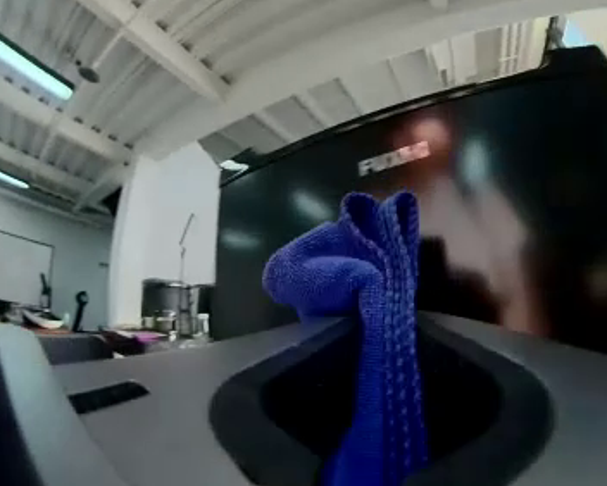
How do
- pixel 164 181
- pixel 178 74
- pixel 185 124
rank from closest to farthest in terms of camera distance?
pixel 178 74 < pixel 185 124 < pixel 164 181

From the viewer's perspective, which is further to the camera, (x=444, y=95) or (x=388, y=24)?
(x=388, y=24)

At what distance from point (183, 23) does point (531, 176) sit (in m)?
2.314

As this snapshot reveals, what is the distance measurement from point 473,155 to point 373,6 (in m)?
1.968

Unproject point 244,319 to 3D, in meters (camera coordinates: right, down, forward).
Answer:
(-0.053, 0.068, 0.243)

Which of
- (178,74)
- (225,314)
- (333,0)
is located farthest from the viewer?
(178,74)

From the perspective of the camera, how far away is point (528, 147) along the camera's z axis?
0.378ft

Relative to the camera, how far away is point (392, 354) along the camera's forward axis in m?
0.087

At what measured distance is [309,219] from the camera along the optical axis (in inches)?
8.21

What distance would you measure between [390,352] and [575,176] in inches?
5.93

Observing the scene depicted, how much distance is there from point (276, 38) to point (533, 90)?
7.031ft

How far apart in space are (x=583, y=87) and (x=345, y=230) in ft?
0.651

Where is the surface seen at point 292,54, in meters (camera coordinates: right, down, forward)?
(-0.174, -1.449, 1.756)

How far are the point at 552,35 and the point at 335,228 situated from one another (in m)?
5.404

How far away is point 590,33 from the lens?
1093 millimetres

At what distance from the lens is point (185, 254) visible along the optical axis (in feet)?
11.363

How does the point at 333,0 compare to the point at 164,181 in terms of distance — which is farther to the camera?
the point at 164,181

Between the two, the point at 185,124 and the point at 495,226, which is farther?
the point at 185,124

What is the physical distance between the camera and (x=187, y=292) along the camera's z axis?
333.3 cm

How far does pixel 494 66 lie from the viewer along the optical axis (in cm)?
348.7

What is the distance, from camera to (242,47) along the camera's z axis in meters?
1.750

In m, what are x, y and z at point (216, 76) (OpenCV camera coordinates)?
(-0.832, -1.360, 2.013)

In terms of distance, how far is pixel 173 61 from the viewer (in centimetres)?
165.7
